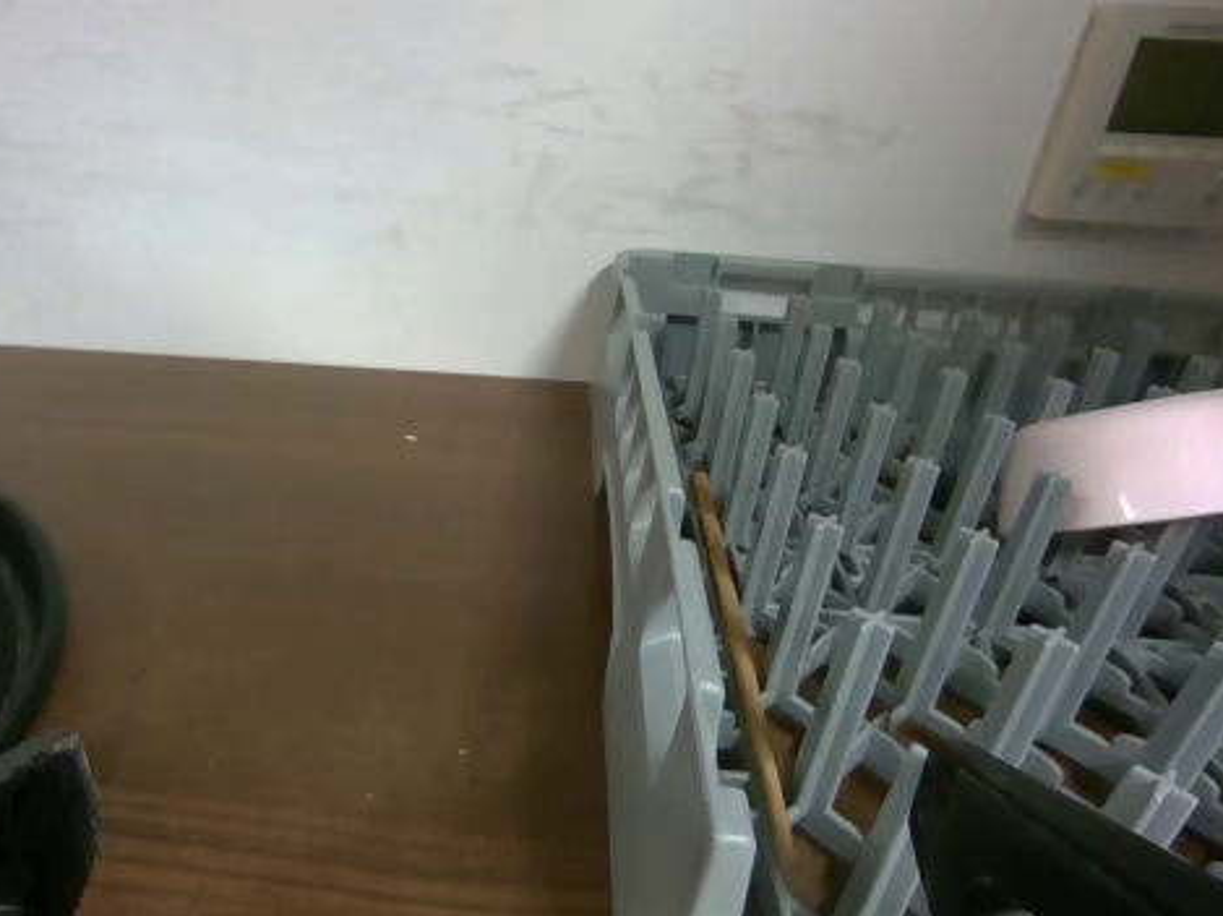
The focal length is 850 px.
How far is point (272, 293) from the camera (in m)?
0.604
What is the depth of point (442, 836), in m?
0.285
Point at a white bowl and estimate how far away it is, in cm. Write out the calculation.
Location: (1187, 455)
Endpoints: (1148, 402), (1164, 521)
Size in pixels = √((1164 − 1148)² + (521 − 402)²) = 120 px
Physical size ≈ 4.9 cm
Distance = focal length × physical size ÷ size in pixels = 850 × 4.9 ÷ 120 = 34.7 cm
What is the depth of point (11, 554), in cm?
39.3
